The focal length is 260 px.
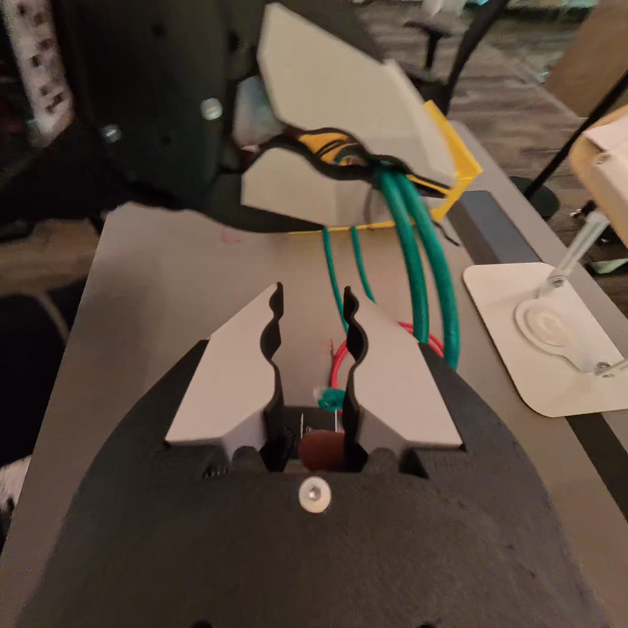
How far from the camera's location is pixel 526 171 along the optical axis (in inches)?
72.71

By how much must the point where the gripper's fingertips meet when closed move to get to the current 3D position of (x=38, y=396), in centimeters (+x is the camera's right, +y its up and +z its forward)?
(-31.5, -10.9, 14.9)

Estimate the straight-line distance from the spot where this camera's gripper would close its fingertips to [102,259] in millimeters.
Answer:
388

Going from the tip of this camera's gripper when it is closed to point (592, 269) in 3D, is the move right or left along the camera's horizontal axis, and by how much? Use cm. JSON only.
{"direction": "right", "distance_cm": 149.2}

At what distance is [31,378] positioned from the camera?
0.304 meters

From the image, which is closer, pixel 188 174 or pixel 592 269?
pixel 188 174

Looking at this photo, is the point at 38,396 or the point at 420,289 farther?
the point at 38,396

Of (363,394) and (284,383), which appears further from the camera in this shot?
(284,383)

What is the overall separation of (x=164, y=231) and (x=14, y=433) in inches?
11.87

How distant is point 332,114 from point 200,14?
4.9 centimetres

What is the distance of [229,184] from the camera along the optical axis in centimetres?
11.6

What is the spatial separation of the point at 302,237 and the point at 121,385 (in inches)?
12.39

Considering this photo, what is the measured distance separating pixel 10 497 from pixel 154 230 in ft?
1.148

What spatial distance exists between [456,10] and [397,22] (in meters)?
1.082

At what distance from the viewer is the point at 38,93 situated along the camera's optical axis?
0.074 m

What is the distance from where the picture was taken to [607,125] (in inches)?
11.03

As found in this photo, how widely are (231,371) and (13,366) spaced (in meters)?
0.383

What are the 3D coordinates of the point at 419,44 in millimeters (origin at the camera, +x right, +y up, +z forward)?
(1168, 2987, 2926)

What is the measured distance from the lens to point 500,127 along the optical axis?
214.3 cm

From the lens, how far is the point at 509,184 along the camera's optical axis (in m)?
0.538

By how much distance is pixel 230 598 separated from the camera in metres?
0.038

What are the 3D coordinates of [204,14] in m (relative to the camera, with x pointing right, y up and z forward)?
(-0.034, 0.093, 0.082)

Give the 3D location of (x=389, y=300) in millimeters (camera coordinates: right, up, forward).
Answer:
(108, 20, 379)

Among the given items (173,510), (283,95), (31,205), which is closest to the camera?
(173,510)

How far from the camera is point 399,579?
1.58 inches

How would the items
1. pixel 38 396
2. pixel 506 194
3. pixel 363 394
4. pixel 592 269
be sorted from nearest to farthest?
pixel 363 394 → pixel 38 396 → pixel 506 194 → pixel 592 269

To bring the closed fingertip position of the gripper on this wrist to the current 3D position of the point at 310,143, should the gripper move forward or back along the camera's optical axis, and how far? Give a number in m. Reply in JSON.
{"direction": "forward", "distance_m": 0.333}
